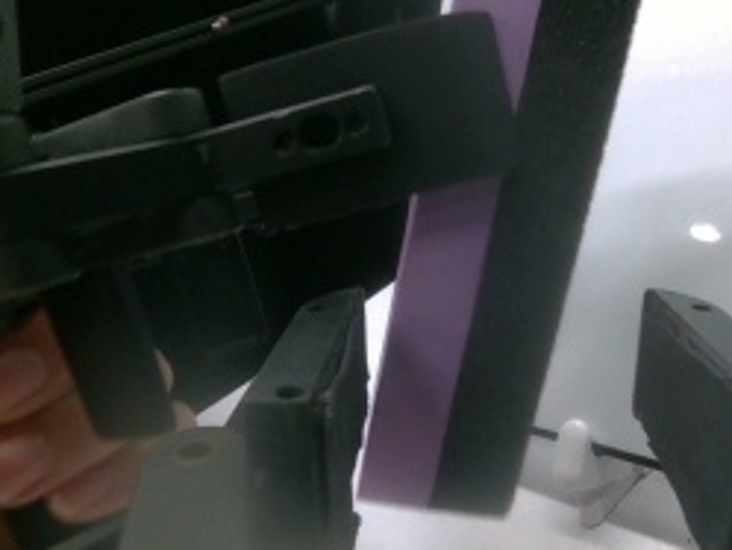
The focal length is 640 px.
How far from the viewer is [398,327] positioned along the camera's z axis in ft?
0.27

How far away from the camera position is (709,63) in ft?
0.61

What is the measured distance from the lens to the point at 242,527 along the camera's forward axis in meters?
0.07

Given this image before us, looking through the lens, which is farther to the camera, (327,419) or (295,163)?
(327,419)

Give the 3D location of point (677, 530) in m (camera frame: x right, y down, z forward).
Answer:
(0.096, 0.079, 0.184)

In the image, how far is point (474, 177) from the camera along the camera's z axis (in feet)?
0.24

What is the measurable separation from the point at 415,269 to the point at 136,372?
0.04 m

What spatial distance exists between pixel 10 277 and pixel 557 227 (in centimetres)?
5.8

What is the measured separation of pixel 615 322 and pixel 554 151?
0.14 meters

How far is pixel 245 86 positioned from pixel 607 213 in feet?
0.54

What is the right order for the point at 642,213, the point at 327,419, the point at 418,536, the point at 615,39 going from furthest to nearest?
1. the point at 418,536
2. the point at 642,213
3. the point at 327,419
4. the point at 615,39

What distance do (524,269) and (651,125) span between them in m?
0.15

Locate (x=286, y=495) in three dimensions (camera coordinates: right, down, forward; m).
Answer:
(-0.011, 0.032, 0.093)

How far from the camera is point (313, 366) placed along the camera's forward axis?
0.10 metres

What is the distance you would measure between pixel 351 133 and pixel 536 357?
3.6 centimetres

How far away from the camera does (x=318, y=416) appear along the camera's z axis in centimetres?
9.1

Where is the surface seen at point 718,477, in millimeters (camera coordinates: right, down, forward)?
(55, 32, 92)

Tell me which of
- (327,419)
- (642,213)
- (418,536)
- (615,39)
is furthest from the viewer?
(418,536)

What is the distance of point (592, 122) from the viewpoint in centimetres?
7.3

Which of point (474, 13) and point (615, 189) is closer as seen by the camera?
point (474, 13)

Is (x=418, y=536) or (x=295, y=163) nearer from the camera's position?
(x=295, y=163)

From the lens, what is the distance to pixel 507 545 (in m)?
0.21

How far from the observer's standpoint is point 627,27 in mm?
70
